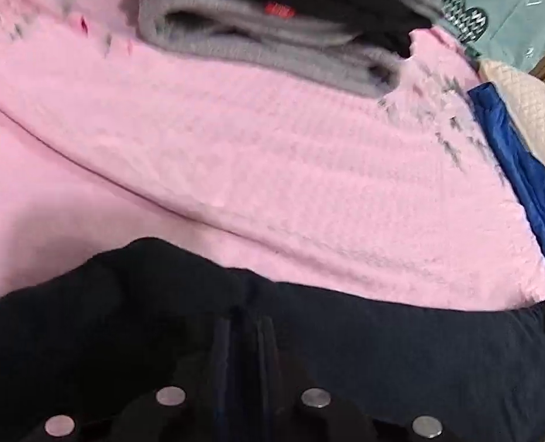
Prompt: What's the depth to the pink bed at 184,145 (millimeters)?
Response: 201 millimeters.

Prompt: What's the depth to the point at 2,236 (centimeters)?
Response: I'd estimate 12.9 centimeters.

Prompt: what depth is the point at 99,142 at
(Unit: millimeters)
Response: Roughly 175 millimeters from the viewpoint.

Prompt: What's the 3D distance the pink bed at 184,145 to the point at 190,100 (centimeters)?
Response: Looks like 4.0 centimeters.

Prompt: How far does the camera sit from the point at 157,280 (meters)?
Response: I'd say 0.133 meters.

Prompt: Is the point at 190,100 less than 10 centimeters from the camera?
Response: No.

